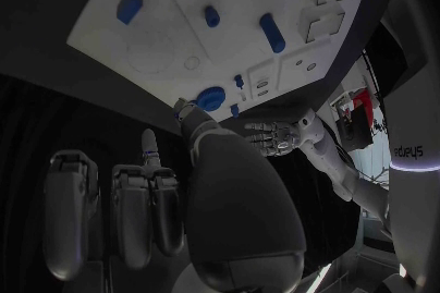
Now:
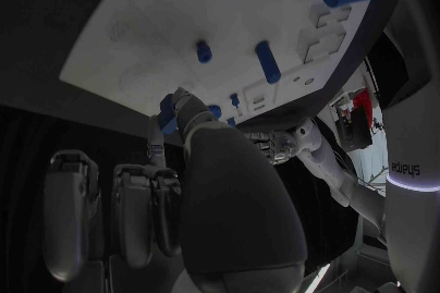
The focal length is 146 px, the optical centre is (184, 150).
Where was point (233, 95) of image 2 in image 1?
[237, 76]
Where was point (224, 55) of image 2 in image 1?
[231, 25]
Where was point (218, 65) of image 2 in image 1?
[224, 37]
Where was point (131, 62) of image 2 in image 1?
[140, 29]
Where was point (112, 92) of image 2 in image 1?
[119, 62]
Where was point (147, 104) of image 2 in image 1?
[153, 79]
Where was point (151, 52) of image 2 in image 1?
[160, 19]
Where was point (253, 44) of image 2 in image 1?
[257, 15]
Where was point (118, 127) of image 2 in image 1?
[121, 107]
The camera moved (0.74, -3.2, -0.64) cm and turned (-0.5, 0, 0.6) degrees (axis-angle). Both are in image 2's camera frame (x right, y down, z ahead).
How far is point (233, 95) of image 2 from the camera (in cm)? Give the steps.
In image 1: (237, 76)
Lens distortion: too large to triangulate
Depth ≈ 25.1 cm
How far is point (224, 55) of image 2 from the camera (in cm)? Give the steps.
In image 1: (231, 25)
Lens distortion: too large to triangulate
Depth ≈ 14.4 cm
